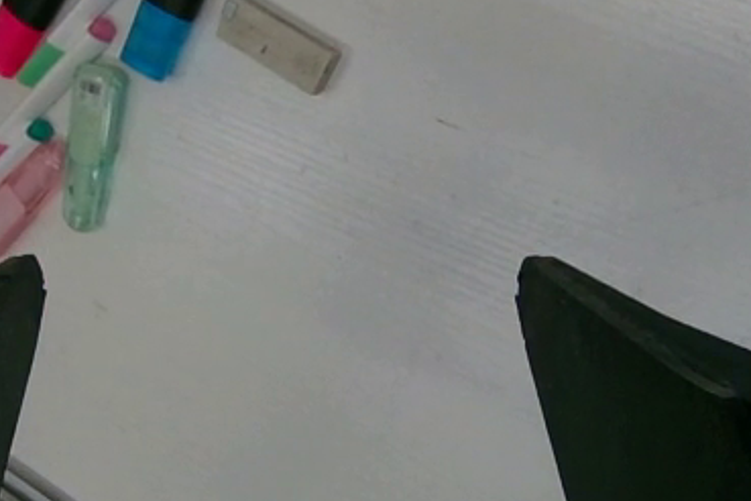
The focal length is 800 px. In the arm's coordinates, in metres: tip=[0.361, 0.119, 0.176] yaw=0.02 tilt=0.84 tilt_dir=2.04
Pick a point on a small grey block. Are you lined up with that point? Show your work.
Small grey block: pixel (257, 27)
Going straight down, the gripper lands at: (486, 163)
Gap right in the picture ≈ -0.096 m
Gap up in the picture ≈ 0.056 m
Picture right, in the arm's axes = (cos(yaw), sin(yaw)) = (cos(0.02), sin(0.02)) = (1.000, 0.020)
Picture up, in the arm's axes = (-sin(yaw), cos(yaw)) = (-0.020, 1.000)
Move = gap right × picture right + gap up × picture up = -0.096 × (1.000, 0.020) + 0.056 × (-0.020, 1.000) = (-0.097, 0.054) m
New position = tip + move = (0.361, 0.119) + (-0.097, 0.054) = (0.264, 0.173) m
Distance to move = √((-0.097)² + 0.054²) = 0.111 m
Lined up (within 0.02 m)? 0.111 ≥ 0.02, so no
